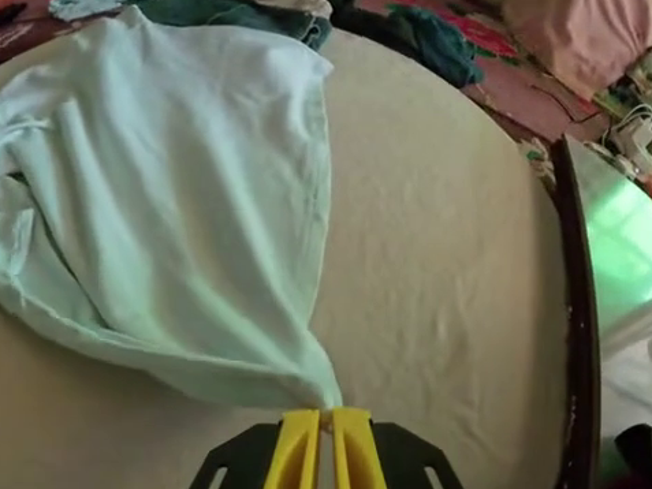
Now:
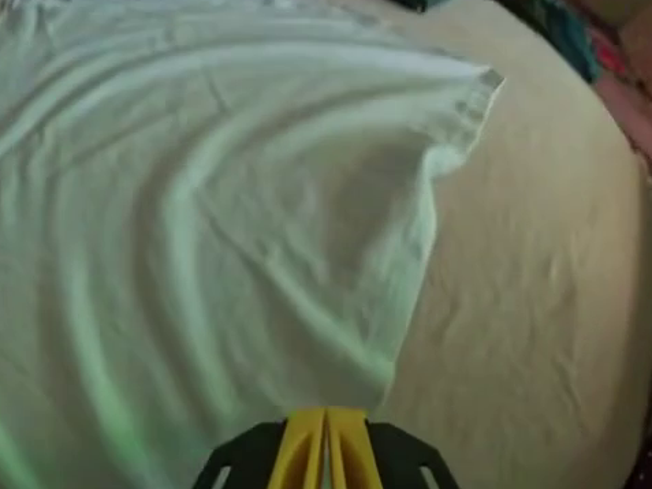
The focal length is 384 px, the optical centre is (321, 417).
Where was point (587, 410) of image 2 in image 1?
[495, 444]
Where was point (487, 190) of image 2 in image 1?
[365, 271]
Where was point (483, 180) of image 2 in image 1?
[360, 262]
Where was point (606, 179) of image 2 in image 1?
[492, 200]
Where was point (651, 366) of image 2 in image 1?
[564, 374]
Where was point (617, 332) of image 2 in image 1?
[519, 358]
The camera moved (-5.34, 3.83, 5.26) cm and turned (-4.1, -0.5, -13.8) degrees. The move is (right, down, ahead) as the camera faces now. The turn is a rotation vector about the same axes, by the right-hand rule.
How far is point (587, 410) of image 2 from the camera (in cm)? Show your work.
Match in image 1: (495, 444)
Lens distortion: too large to triangulate
Depth by eye ≈ 23.2 cm
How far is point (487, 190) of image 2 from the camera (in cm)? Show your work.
Match in image 1: (365, 271)
Lens distortion: too large to triangulate
Depth by eye ≈ 23.8 cm
